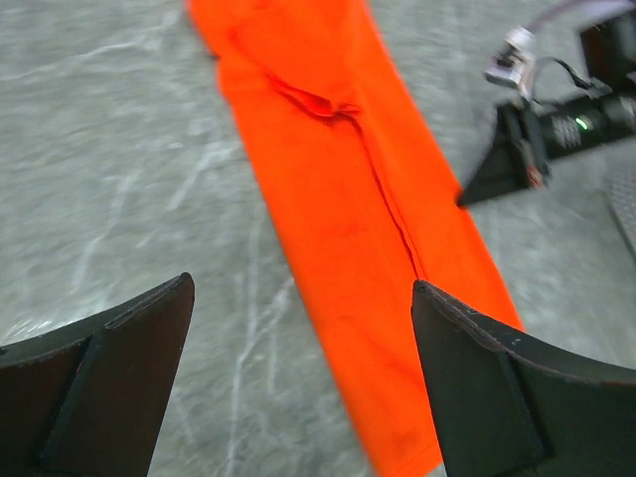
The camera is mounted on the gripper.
[request] what is distance of the spot at pixel x=572, y=404 to the camera
[reply] about 56 millimeters
[request] How far from the camera would you say the spot at pixel x=395, y=401 is?
[reply] about 364 millimeters
[request] Tell me the distance from the viewpoint to the spot at pixel x=514, y=243.
[reply] about 484 millimeters
[request] Not the pixel distance, the real one: how far is the spot at pixel x=514, y=243 from the spot at pixel x=336, y=65?
[reply] about 308 millimeters
[request] What's the depth to the spot at pixel x=384, y=458?
[reply] about 346 millimeters
[request] I need the actual distance from the spot at pixel x=244, y=395 to the spot at pixel x=317, y=354, not the on-screen one.
[reply] about 73 millimeters
